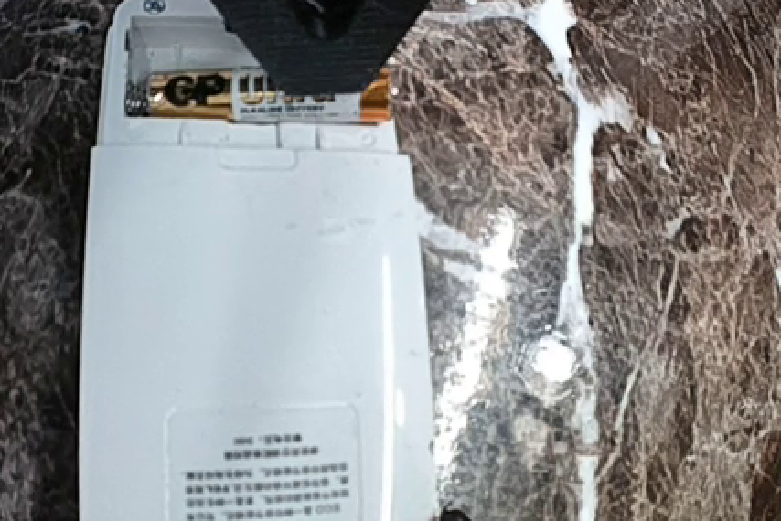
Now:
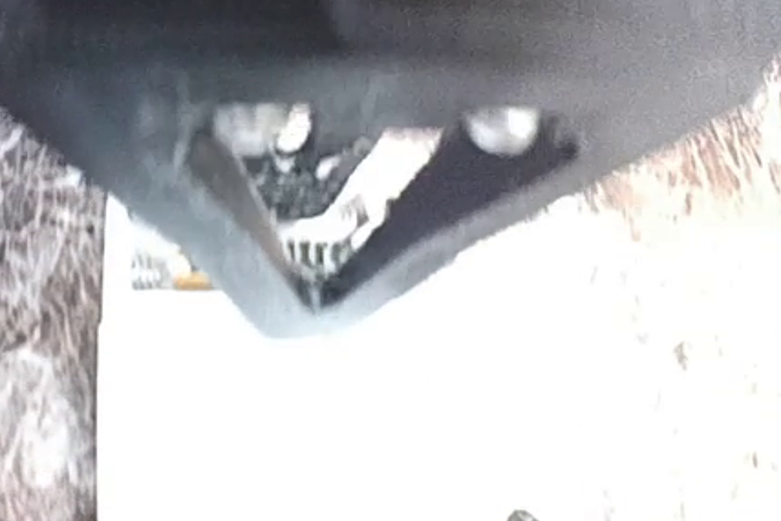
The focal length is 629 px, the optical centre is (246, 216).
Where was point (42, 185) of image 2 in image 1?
[40, 33]
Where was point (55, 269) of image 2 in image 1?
[50, 111]
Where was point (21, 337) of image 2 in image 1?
[12, 177]
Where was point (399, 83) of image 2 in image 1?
moved
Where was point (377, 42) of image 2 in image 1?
moved
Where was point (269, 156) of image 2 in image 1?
out of view
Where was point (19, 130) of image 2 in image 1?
out of view
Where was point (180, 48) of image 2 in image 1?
moved
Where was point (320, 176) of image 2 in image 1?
hidden
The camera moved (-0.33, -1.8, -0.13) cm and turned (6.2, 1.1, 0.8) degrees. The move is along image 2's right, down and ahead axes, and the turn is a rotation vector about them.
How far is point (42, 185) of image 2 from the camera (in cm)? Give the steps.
In image 1: (40, 33)
Lens distortion: too large to triangulate
Depth: about 12.9 cm
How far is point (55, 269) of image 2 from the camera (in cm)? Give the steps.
In image 1: (50, 111)
Lens distortion: too large to triangulate
Depth: about 12.2 cm
